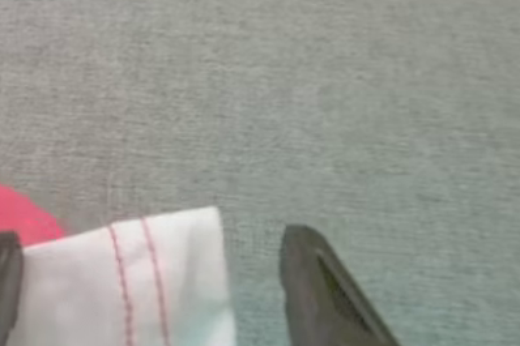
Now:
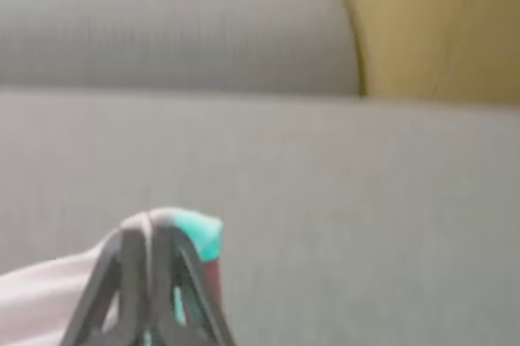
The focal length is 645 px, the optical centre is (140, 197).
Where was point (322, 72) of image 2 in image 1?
out of view
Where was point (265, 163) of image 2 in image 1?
out of view
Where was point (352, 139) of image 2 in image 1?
out of view
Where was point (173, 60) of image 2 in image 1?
out of view
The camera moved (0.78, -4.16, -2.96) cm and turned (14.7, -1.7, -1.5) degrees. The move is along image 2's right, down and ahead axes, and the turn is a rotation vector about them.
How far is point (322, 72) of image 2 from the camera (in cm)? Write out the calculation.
Match in image 1: out of view, so can't triangulate
Depth: about 53.6 cm
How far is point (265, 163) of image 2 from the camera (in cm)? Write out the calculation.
Match in image 1: out of view, so can't triangulate
Depth: about 30.6 cm
